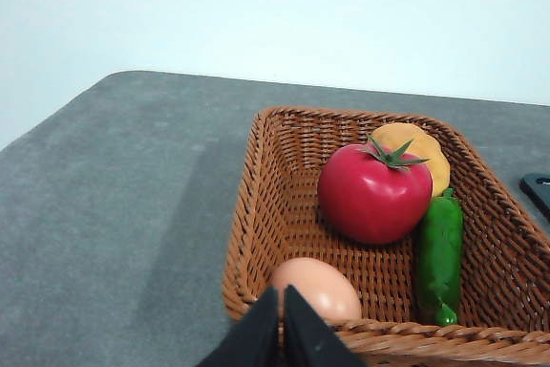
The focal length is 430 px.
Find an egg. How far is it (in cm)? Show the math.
Pixel: (317, 288)
Edges: (271, 282), (356, 293)
Size in the image = √((356 - 271)² + (293 - 282)²) = 86 px
Actual size ≈ 4.9 cm
Depth = focal length × actual size / size in the image = 430 × 4.9 / 86 = 24.5 cm
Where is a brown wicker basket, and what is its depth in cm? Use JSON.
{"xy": [255, 205], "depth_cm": 28.2}
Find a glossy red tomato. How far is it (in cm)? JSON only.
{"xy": [375, 194], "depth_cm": 29.5}
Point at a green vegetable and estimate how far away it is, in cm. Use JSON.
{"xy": [440, 251], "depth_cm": 29.5}
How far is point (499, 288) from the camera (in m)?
0.274
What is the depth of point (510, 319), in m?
0.258
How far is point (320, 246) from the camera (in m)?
0.333
